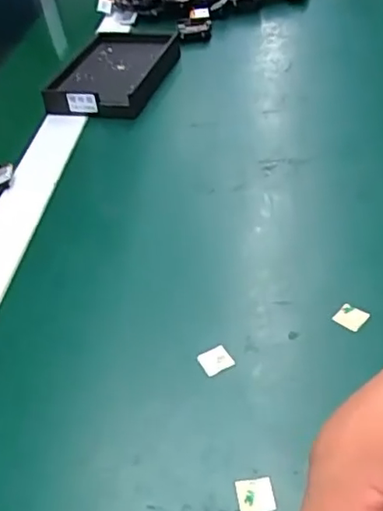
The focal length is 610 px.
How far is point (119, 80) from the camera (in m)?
0.58
